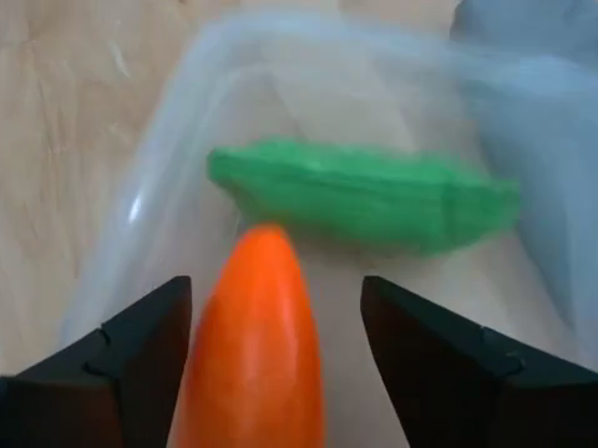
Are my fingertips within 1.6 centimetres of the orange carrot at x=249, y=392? no
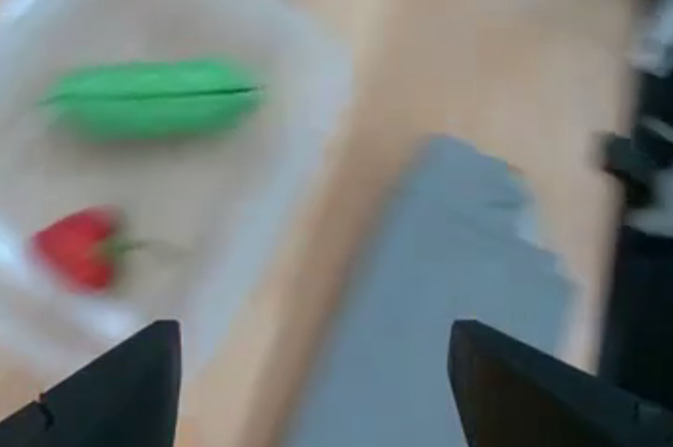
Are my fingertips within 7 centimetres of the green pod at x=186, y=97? no
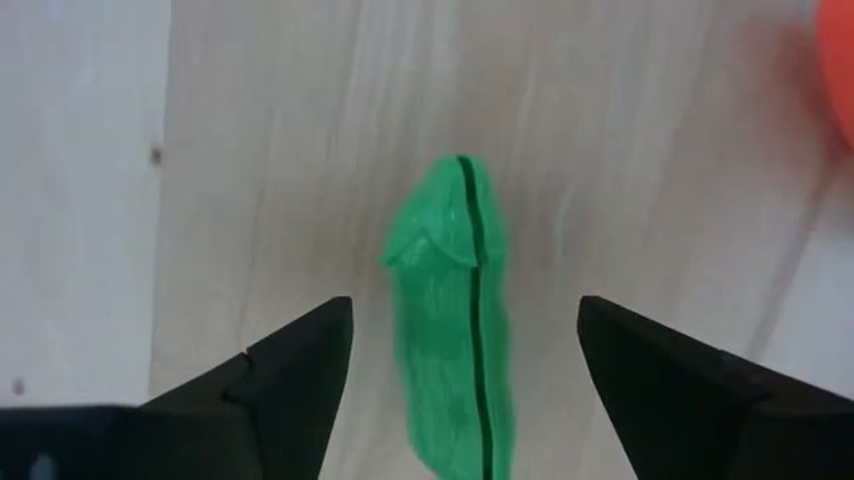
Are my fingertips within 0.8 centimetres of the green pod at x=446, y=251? no
